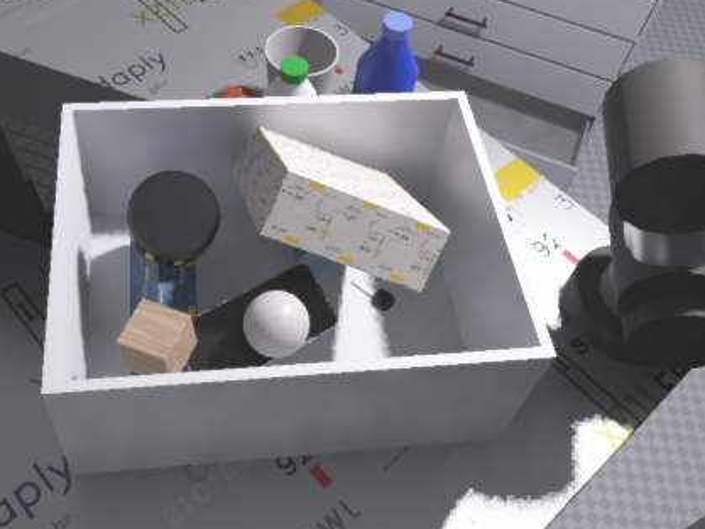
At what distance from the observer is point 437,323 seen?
2.866 feet

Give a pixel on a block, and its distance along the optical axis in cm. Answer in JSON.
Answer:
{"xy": [156, 340], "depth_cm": 65.4}

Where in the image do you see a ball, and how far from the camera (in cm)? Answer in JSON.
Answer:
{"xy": [276, 323], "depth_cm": 67.8}

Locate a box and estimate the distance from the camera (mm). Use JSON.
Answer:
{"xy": [337, 208], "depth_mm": 682}

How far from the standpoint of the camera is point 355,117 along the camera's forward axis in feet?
2.71

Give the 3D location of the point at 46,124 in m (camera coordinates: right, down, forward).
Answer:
(-0.366, -0.167, 0.940)

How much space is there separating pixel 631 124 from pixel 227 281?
42.6 centimetres

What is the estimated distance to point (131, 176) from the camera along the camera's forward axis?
33.25 inches

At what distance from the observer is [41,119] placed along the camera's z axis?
0.94 meters

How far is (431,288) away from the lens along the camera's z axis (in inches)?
35.34

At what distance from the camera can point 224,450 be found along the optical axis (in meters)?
0.74

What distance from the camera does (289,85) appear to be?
0.85 m

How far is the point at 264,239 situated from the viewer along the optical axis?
903 mm

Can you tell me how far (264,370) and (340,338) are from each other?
22.3 cm

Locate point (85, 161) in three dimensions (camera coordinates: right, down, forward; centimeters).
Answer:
(-27.4, -10.5, 81.3)

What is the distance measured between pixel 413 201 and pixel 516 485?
0.920 ft
